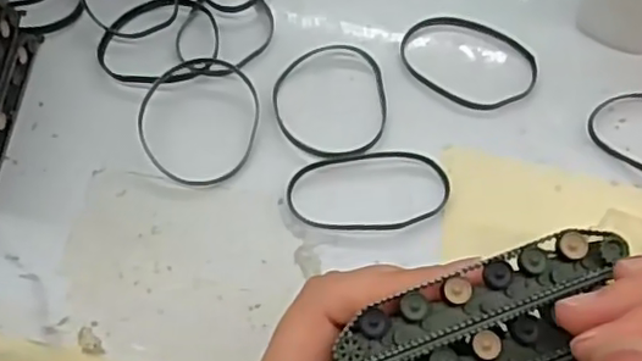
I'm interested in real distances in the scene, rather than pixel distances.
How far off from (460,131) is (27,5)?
23.1 cm

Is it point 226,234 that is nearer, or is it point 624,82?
point 226,234

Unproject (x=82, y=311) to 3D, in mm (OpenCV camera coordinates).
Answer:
(-102, 56, 309)

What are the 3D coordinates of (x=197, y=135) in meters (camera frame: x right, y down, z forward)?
(-0.059, -0.021, 0.343)

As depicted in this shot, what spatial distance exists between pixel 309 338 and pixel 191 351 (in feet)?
0.356

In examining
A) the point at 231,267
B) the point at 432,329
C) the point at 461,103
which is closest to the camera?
the point at 432,329

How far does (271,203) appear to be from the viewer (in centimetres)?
32.9

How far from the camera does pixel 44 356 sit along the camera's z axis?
0.976 feet

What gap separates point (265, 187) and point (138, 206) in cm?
5.9

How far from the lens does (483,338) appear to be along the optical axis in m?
0.204

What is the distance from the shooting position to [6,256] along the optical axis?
32.0 cm

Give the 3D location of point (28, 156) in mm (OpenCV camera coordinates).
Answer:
(-140, -11, 345)

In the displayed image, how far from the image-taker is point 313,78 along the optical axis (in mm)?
359

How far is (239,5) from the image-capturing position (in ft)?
1.240

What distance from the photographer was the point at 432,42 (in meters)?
0.365

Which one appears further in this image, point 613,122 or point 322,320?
point 613,122

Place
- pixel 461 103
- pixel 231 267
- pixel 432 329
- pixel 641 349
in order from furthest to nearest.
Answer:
pixel 461 103 > pixel 231 267 > pixel 432 329 > pixel 641 349

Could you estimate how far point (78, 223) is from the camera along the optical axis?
0.328 m

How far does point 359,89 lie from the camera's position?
0.357m

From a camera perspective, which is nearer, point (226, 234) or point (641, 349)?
point (641, 349)

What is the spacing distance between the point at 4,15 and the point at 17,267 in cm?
11.9

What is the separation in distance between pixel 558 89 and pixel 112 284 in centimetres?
22.9
